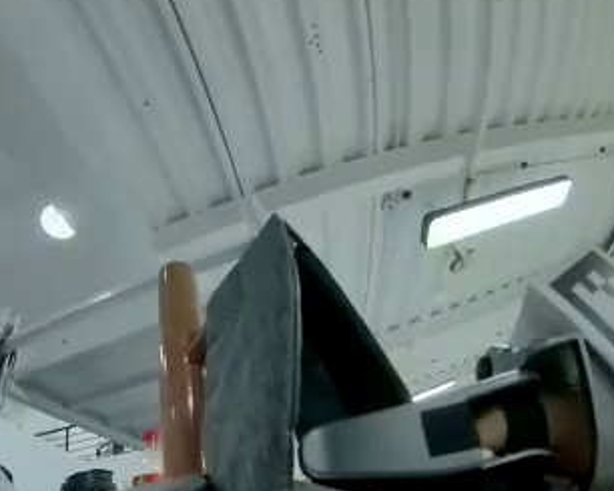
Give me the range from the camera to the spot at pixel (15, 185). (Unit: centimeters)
Looks like 134.7 cm.

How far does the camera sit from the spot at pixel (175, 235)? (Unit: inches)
That's 54.3 in.

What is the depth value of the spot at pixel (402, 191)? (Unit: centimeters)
Approximately 188.9 cm.

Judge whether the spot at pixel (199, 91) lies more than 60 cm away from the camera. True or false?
true

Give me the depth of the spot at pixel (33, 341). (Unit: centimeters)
About 38.9 cm from the camera.

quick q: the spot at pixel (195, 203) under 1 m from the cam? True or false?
false

